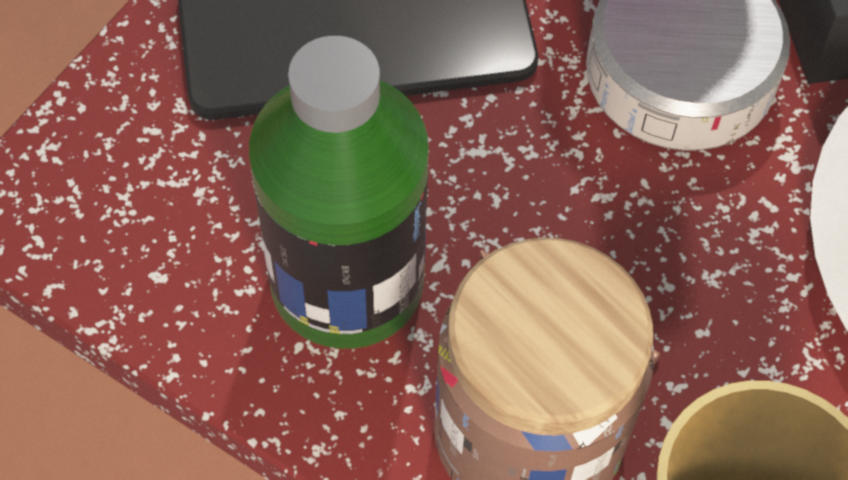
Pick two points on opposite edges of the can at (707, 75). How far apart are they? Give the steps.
Real span ≈ 8.3 cm
Opposite edges: (587, 75), (782, 75)
Apparent span = 782 - 587 = 195 px
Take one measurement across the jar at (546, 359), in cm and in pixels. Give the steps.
Real span ≈ 7.4 cm
Opposite edges: (438, 359), (653, 359)
Apparent span = 653 - 438 = 215 px
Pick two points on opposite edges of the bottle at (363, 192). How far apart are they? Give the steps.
Real span ≈ 6.1 cm
Opposite edges: (255, 192), (426, 192)
Apparent span = 426 - 255 = 171 px
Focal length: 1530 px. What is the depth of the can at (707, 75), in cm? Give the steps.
Depth = focal length * real span / apparent span = 1530 * 8.3 / 195 = 65.1 cm
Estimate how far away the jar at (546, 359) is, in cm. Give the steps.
Depth = focal length * real span / apparent span = 1530 * 7.4 / 215 = 52.7 cm
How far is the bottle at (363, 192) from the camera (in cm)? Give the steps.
Depth = focal length * real span / apparent span = 1530 * 6.1 / 171 = 54.6 cm
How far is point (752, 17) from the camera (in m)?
0.663
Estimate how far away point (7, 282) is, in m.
0.636
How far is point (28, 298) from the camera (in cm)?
63.3
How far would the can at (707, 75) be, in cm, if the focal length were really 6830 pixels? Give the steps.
Depth = focal length * real span / apparent span = 6830 * 8.3 / 195 = 290.7 cm
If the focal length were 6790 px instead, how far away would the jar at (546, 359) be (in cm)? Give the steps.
Depth = focal length * real span / apparent span = 6790 * 7.4 / 215 = 233.7 cm
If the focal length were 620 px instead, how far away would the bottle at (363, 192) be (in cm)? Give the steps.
Depth = focal length * real span / apparent span = 620 * 6.1 / 171 = 22.1 cm
